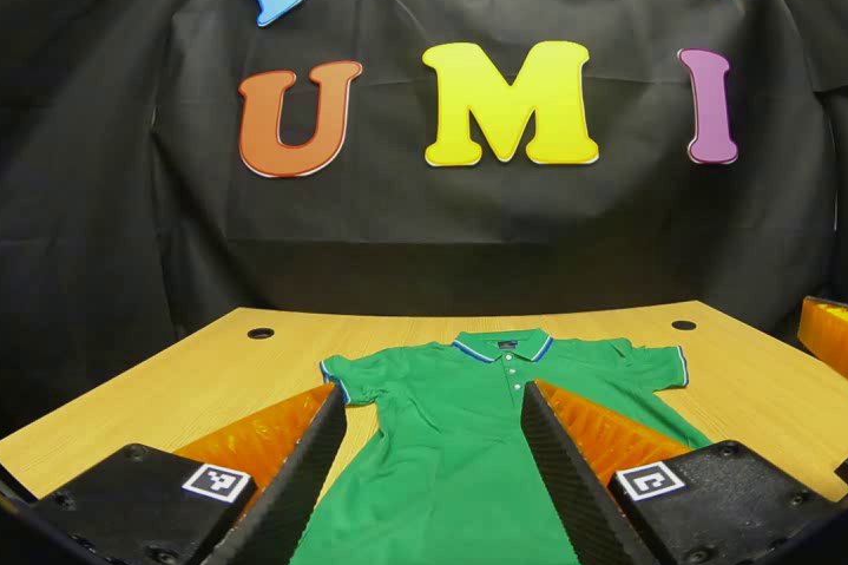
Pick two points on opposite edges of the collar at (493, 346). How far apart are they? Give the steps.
Real size ≈ 15.6 cm
Edges: (454, 347), (550, 345)
Size in the image = sqrt((550 - 454)^2 + (347 - 345)^2) = 96 px
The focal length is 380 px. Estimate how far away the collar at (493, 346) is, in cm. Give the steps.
Depth = focal length * real size / size in the image = 380 * 15.6 / 96 = 61.8 cm
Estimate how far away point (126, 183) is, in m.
0.64
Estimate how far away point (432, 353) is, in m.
0.57
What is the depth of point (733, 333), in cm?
52.4
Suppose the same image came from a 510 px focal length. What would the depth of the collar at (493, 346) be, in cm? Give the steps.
Depth = focal length * real size / size in the image = 510 * 15.6 / 96 = 82.9 cm
